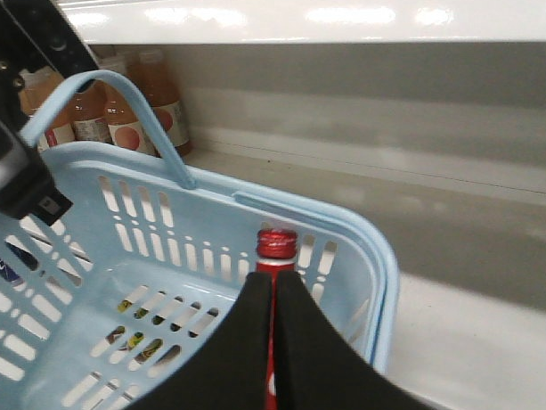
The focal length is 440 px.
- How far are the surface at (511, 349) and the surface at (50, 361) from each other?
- The distance separating the surface at (511, 349) and the surface at (50, 361) is roughly 40.1 cm.
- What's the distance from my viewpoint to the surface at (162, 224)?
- Along the camera's viewing axis, the surface at (162, 224) is 38.4 cm out.
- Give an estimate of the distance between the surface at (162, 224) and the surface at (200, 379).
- The direct distance between the surface at (162, 224) and the surface at (200, 379) works out to 32.5 cm.
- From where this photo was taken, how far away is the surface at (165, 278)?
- The picture puts the surface at (165, 278) at a depth of 45.1 cm.
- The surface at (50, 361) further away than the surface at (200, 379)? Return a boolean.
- true
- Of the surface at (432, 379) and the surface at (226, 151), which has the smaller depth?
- Of the surface at (432, 379) and the surface at (226, 151), nearest the camera position is the surface at (432, 379).
